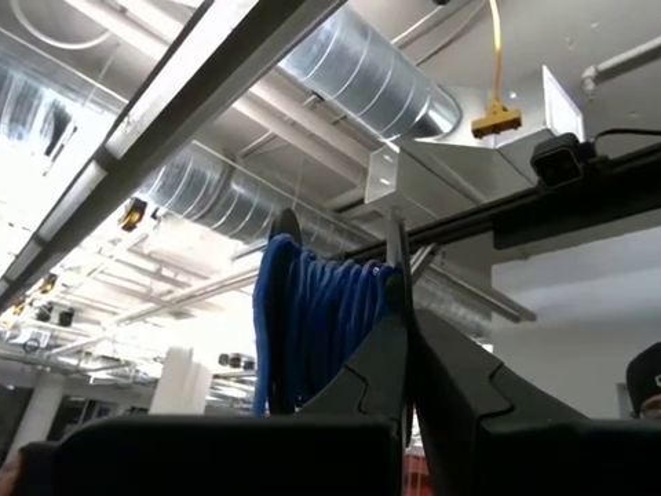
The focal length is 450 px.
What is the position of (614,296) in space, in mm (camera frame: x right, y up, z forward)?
(2172, -374, 3236)

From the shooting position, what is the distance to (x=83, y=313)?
5682 mm

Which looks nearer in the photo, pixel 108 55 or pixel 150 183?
pixel 108 55

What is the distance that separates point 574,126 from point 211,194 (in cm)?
199.9

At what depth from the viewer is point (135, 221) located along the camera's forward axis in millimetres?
3610

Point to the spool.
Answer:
[398,269]

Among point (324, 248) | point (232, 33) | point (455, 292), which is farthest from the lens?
point (455, 292)

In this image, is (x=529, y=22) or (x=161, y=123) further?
(x=529, y=22)

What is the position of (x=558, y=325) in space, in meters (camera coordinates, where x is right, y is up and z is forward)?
(1.846, -0.630, 3.470)

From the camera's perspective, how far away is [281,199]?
3.030 m

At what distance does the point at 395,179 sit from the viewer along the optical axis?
81.56 inches

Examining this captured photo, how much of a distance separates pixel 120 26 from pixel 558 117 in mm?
1896

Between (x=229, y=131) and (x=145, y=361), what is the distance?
388.5 cm

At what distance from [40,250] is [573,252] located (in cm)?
383.8

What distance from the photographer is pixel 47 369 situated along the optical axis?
5269mm

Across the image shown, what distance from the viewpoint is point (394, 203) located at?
223.0cm

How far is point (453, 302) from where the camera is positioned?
3814 mm

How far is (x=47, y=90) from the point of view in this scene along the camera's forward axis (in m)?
2.268
